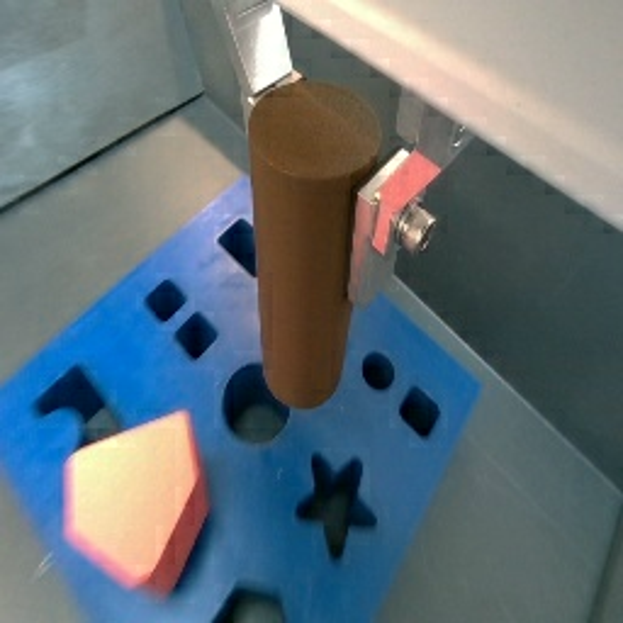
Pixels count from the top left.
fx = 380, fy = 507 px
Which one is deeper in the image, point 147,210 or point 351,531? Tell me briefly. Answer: Looks like point 147,210.
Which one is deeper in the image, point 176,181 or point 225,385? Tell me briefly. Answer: Looks like point 176,181.
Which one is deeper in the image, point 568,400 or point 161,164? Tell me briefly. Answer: Looks like point 161,164.
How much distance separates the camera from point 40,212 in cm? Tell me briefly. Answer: Maybe 36.0 cm.
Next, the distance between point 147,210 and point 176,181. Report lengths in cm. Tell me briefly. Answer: About 4.0 cm.
